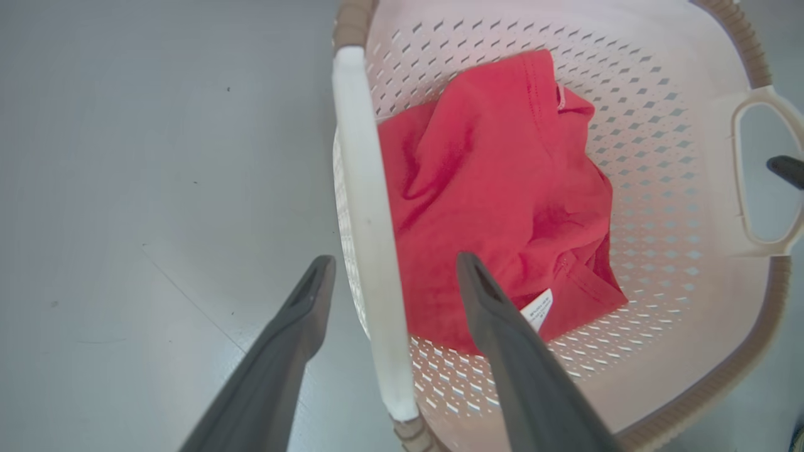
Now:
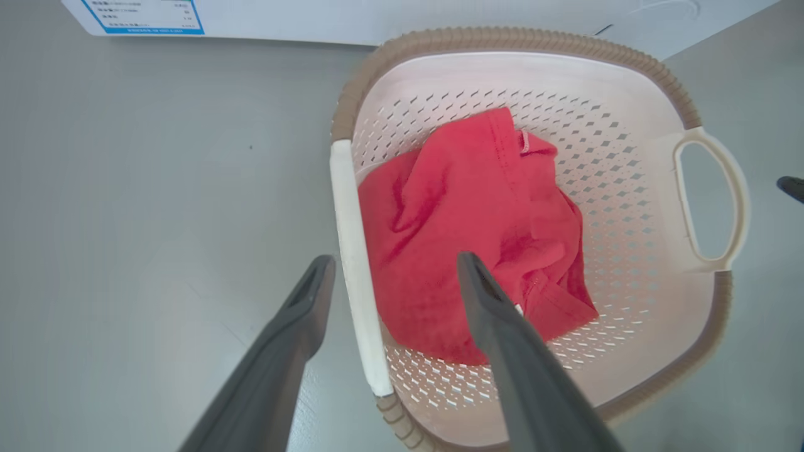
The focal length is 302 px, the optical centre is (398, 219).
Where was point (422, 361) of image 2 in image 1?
[431, 352]
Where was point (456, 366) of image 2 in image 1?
[471, 358]
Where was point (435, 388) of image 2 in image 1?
[451, 386]
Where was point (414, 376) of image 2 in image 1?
[425, 371]
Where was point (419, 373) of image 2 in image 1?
[429, 367]
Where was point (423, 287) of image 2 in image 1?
[433, 267]
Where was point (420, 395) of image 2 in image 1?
[436, 398]
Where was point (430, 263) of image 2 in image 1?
[443, 239]
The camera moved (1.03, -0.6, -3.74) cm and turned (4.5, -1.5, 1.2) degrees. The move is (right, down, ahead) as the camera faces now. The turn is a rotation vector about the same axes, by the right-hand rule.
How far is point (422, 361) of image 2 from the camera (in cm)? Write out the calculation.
Match in image 1: (431, 352)
Lens distortion: small
Corrected for the turn = (431, 352) rotated by (-4.5, 1.5, -1.2) degrees = (444, 381)
Parallax in x = 444 - 422 = 22 px
Pixels from centre = 444 - 398 = 46 px
Depth = (focal length · move right - pixels from centre · move ahead) / parallax = (302 · 1.03 - 46 · (-3.74)) / 22 = (311.06 - (-172.04)) / 22 = 483.1 / 22 = 22.0 cm
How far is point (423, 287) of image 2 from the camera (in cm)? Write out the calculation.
Match in image 1: (433, 267)
Lens distortion: small
Corrected for the turn = (433, 267) rotated by (-4.5, 1.5, -1.2) degrees = (443, 291)
Parallax in x = 443 - 423 = 20 px
Pixels from centre = 443 - 398 = 45 px
Depth = (focal length · move right - pixels from centre · move ahead) / parallax = (302 · 1.03 - 45 · (-3.74)) / 20 = (311.06 - (-168.3)) / 20 = 479.36 / 20 = 24.0 cm
